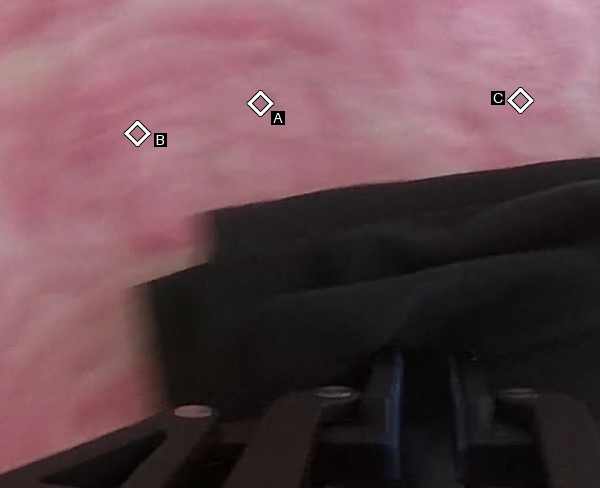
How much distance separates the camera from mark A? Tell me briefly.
That's 18.7 centimeters.
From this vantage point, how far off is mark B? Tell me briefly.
Looks like 18.2 centimeters.
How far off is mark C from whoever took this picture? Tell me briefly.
It's 19.1 centimeters away.
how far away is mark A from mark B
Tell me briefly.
That's roughly 3.7 centimeters.
